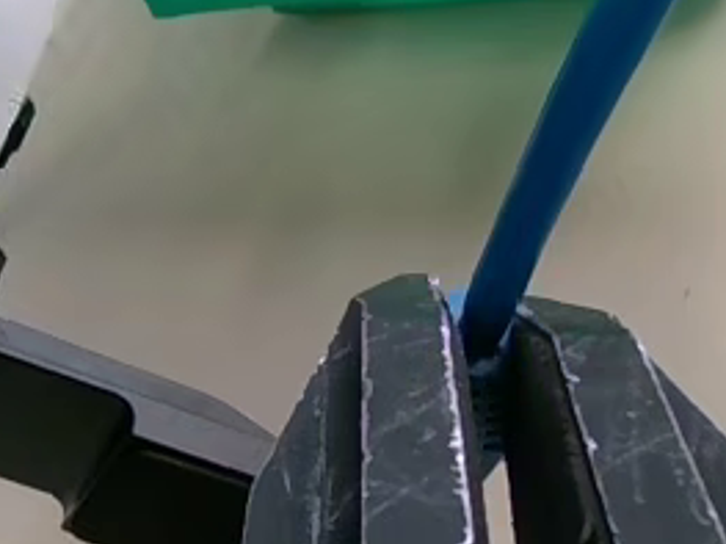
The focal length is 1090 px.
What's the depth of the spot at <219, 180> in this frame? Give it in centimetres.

21.2cm

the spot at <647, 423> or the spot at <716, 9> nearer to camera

the spot at <647, 423>

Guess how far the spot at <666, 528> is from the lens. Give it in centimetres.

6.6cm

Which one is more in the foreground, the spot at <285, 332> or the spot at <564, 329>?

the spot at <564, 329>

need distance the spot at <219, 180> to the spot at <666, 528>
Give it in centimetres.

15.7cm

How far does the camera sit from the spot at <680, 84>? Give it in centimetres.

19.4cm

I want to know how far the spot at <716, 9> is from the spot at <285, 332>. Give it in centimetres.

10.0cm

